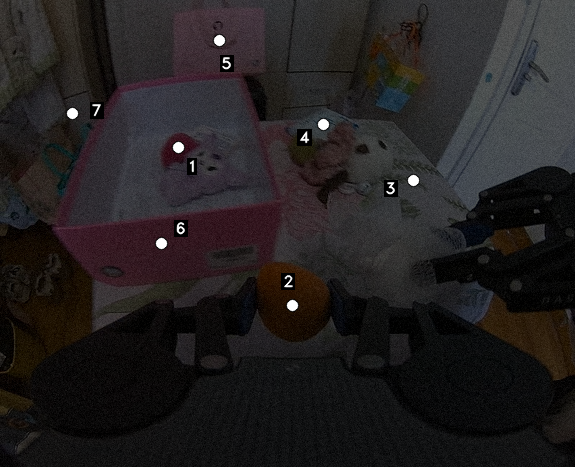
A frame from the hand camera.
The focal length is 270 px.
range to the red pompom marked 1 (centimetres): 35
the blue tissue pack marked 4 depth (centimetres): 47
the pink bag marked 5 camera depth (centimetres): 72
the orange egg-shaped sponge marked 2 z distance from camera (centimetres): 13
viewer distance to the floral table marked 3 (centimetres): 43
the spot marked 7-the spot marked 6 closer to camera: spot marked 6
